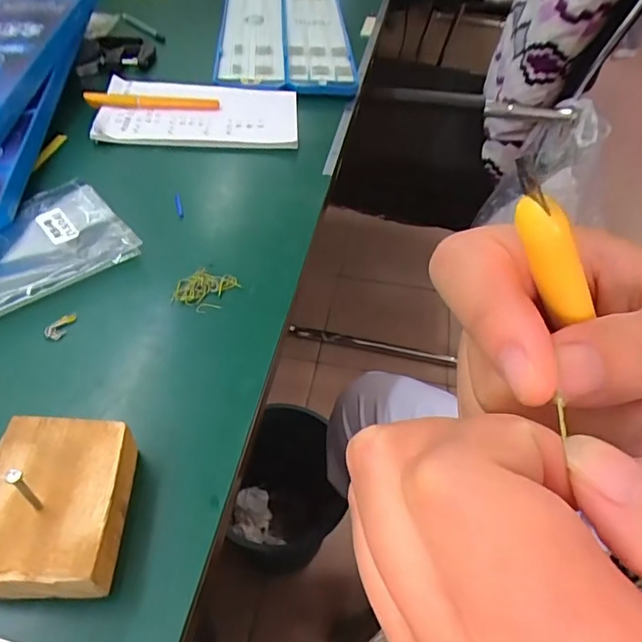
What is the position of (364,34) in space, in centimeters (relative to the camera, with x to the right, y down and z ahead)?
(5.9, -38.9, 68.9)

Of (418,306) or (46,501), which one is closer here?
(46,501)

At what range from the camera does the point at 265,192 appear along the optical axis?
49.6cm

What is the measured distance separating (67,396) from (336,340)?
84.6 centimetres

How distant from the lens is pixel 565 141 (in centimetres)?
72.3

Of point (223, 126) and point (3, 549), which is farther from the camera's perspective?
point (223, 126)

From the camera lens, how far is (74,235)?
41.6 cm

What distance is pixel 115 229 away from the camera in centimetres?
41.1

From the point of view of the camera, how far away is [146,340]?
0.37m

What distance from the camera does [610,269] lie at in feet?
0.44

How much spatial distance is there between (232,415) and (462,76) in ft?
3.57

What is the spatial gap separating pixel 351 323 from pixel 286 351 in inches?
10.09

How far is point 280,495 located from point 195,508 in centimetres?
67.3

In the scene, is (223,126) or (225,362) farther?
(223,126)

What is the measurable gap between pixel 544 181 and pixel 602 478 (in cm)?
76.2

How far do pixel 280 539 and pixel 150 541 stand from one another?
67.0cm

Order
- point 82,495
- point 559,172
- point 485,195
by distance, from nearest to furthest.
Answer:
point 82,495 < point 559,172 < point 485,195

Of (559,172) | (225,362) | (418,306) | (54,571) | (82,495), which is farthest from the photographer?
(418,306)

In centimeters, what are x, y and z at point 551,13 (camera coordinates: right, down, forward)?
(29.7, -39.6, 65.4)

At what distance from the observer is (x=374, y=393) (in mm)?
553

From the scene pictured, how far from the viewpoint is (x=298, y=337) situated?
1.17 m

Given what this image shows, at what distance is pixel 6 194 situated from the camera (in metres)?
0.43

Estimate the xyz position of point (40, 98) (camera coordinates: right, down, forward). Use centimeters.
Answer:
(-27.6, -21.9, 50.0)
